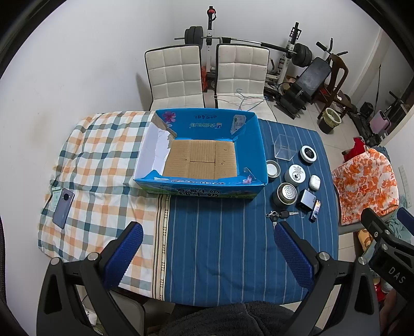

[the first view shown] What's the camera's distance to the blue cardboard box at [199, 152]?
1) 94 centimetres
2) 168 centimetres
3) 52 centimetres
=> 3
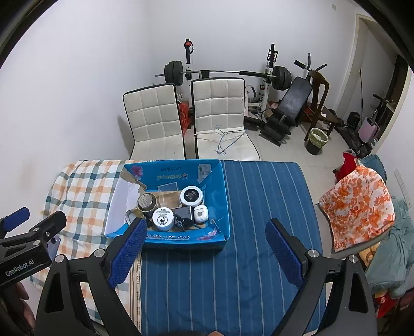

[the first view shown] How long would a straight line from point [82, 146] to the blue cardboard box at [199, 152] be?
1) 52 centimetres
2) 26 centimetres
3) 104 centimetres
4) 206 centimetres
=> 1
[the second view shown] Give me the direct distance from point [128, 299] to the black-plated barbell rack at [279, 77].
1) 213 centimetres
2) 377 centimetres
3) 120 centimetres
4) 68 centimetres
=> 1
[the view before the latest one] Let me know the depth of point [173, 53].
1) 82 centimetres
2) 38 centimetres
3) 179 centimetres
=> 1
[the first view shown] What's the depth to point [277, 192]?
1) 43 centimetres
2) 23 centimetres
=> 1
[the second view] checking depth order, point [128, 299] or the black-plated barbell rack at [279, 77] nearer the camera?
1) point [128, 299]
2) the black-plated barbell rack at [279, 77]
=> 1
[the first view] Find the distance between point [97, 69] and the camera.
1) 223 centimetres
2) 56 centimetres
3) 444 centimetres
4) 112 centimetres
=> 2
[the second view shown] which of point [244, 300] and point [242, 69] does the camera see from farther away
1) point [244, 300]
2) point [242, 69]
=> 2
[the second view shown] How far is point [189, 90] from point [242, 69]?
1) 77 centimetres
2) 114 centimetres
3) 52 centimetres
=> 1
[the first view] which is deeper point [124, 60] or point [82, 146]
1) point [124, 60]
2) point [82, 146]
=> 1
